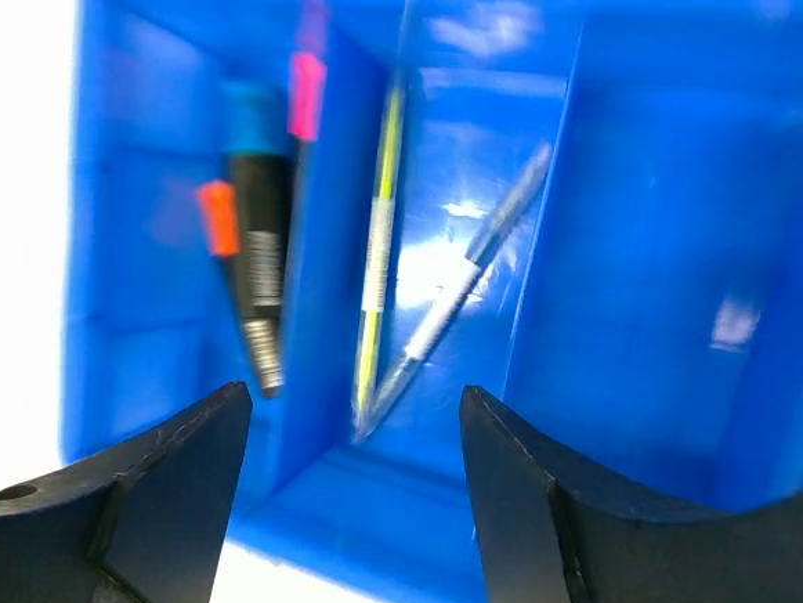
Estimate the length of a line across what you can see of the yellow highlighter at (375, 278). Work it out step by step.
Real size ≈ 15.5 cm
Opposite edges: (361, 421), (397, 73)
Size in the image = √((397 - 361)² + (421 - 73)²) = 350 px
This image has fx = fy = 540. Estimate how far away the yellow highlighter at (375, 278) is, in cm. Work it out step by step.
Depth = focal length · real size / size in the image = 540 · 15.5 / 350 = 23.9 cm
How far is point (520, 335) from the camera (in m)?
0.226
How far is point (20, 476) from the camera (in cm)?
35.6
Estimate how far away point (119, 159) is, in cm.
21.0
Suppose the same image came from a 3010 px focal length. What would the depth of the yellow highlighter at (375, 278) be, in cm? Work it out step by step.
Depth = focal length · real size / size in the image = 3010 · 15.5 / 350 = 133.3 cm
